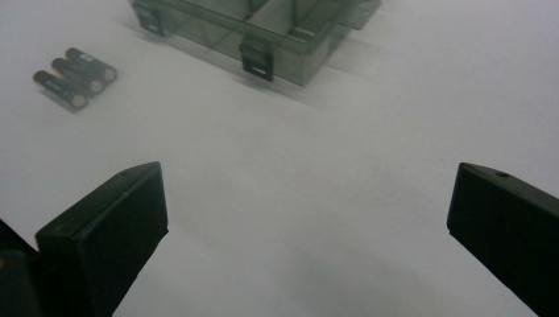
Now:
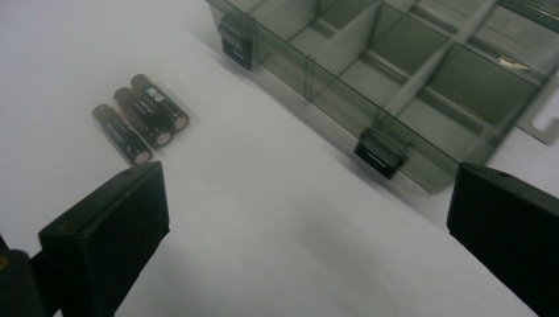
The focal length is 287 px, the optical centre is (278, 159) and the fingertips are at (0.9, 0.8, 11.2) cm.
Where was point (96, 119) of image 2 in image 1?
[37, 81]
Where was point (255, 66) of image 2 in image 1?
[168, 35]
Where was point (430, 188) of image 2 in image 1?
[300, 82]
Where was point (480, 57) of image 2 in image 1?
out of view
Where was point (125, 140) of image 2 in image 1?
[63, 88]
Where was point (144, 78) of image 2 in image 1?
[76, 50]
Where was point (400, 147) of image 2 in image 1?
[262, 45]
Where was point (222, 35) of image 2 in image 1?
[137, 12]
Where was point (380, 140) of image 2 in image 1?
[250, 46]
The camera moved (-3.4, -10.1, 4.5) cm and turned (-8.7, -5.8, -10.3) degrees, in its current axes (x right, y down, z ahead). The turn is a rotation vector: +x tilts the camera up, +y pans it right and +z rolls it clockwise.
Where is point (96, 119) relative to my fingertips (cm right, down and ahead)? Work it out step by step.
Match in image 1: (37, 81)
Lens distortion: small
With the camera's turn undone = (37, 81) rotated by (8.7, 5.8, 10.3) degrees = (90, 0)
Parallax in y = 0 − 119 = -119 px
Pixels from centre = 0 − 159 = -159 px
Depth = (focal length × move down − pixels from centre × move ahead) / parallax = (287 × (-10.1) − (-159) × 4.5) / (-119) = (-2898.7 − (-715.5)) / (-119) = -2183.2 / (-119) = 18.3 cm
Right of the camera = (x − centre x) × depth / focal length = (96 − 278) × 18.3 / 287 = -11.6 cm
Down from the camera = (y − centre y) × depth / focal length = (119 − 159) × 18.3 / 287 = -2.6 cm
From the fingertips = (right, down, depth) − fingertips = (-11.6, -2.6, 18.3) − (0.9, 0.8, 11.2) = (-12.5, -3.4, 7.1) cm
Would closing now pinch that exact spot? no
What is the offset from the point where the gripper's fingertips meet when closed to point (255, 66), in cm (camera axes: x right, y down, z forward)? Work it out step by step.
Match in image 1: (168, 35)
Lens distortion: small
With the camera's turn undone = (168, 35) rotated by (8.7, 5.8, 10.3) degrees = (221, -32)
Parallax in y = -32 − 66 = -98 px
Pixels from centre = -32 − 159 = -191 px
Depth = (focal length × move down − pixels from centre × move ahead) / parallax = (287 × (-10.1) − (-191) × 4.5) / (-98) = (-2898.7 − (-859.5)) / (-98) = -2039.2 / (-98) = 20.8 cm
Right of the camera = (x − centre x) × depth / focal length = (255 − 278) × 20.8 / 287 = -1.7 cm
Down from the camera = (y − centre y) × depth / focal length = (66 − 159) × 20.8 / 287 = -6.7 cm
From the fingertips = (right, down, depth) − fingertips = (-1.7, -6.7, 20.8) − (0.9, 0.8, 11.2) = (-2.6, -7.5, 9.6) cm
Would closing now pinch that exact spot? no
